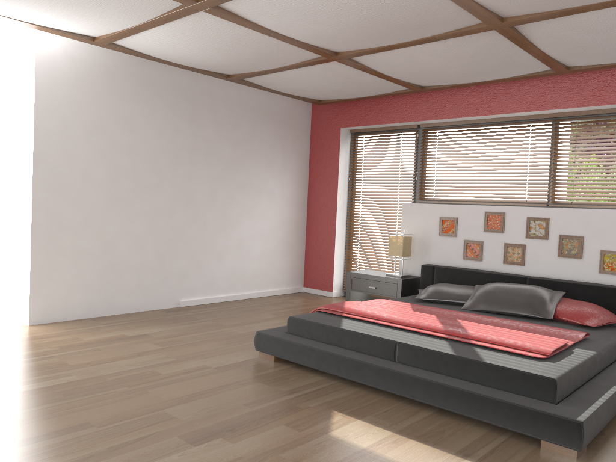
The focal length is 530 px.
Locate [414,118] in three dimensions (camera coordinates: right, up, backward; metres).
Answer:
(1.17, 1.24, -5.88)

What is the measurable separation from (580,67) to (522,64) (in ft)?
1.70

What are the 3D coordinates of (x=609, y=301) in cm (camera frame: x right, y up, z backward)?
(245, -57, -434)

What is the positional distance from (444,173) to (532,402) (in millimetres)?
3561

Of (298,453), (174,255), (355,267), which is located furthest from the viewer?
(355,267)

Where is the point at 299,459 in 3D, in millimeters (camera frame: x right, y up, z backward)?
(-35, -991, -2315)

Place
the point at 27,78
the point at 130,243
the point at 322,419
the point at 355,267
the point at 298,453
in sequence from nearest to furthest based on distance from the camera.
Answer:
the point at 298,453 → the point at 322,419 → the point at 27,78 → the point at 130,243 → the point at 355,267

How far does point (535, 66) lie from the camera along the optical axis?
14.7 ft

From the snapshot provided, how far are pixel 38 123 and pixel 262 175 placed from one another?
2.56 m

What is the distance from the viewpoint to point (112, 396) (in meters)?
2.95

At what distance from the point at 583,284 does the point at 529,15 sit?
2301mm

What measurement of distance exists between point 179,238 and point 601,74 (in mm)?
4237

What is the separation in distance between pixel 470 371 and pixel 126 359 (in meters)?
2.26

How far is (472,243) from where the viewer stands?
531cm

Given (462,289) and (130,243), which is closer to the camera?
(462,289)

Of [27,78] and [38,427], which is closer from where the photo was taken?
[38,427]

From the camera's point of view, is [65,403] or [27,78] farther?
[27,78]

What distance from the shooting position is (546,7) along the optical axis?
3221mm

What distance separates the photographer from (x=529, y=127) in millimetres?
5286

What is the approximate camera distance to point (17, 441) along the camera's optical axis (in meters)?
2.36

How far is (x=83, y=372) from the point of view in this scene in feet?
10.9

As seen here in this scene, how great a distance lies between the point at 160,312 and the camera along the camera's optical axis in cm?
526

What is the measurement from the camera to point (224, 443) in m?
2.44
